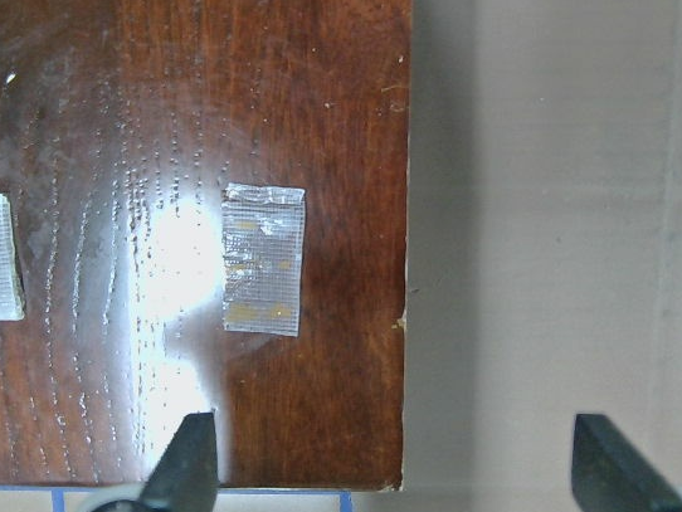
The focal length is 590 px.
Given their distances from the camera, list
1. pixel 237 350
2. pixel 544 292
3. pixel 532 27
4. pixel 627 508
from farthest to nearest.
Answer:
pixel 544 292 → pixel 532 27 → pixel 237 350 → pixel 627 508

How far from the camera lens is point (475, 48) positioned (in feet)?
1.365

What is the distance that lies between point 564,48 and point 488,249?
6.05 inches

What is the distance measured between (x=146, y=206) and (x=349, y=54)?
0.103 metres

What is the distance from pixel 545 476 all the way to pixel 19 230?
0.424 metres

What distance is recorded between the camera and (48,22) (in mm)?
229

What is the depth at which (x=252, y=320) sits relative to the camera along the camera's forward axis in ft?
0.815

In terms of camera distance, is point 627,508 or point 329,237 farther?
point 329,237

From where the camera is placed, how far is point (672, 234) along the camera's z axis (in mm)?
444

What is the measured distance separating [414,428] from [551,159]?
23.4 cm

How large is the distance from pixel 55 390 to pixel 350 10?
202 mm

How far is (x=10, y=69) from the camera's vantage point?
23.2cm

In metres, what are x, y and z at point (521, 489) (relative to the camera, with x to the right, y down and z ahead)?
(0.146, 0.189, 0.482)

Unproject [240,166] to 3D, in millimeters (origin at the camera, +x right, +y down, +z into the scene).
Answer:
(-41, -36, 237)

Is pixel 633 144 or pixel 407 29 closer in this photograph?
pixel 407 29

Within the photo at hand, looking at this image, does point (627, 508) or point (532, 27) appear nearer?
point (627, 508)

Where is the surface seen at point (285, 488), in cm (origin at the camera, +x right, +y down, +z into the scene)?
(-2.5, 10.2, 26.2)

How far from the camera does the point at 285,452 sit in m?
0.258

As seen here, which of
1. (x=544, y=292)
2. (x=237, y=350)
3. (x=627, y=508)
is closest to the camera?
(x=627, y=508)

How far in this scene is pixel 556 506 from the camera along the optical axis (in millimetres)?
485

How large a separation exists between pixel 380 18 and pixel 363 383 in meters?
0.149

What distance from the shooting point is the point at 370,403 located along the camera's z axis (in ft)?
0.832

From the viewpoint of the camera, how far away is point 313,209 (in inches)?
9.43
